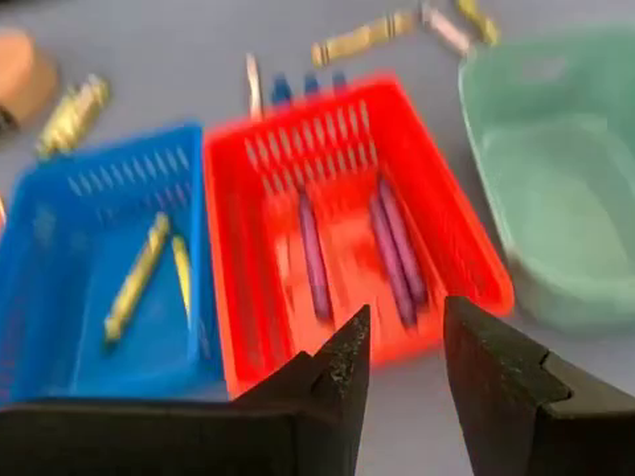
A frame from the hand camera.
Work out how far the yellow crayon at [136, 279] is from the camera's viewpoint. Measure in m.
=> 0.252 m, roughly.
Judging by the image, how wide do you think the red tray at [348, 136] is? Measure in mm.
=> Best guess: 113 mm.
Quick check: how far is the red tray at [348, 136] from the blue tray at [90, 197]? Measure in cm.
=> It comes to 16.6 cm.
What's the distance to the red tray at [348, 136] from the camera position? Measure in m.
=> Around 0.257 m.
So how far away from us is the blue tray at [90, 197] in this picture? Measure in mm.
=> The camera is 267 mm from the blue tray at [90, 197].
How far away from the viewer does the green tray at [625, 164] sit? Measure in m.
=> It's roughly 0.240 m from the lens.
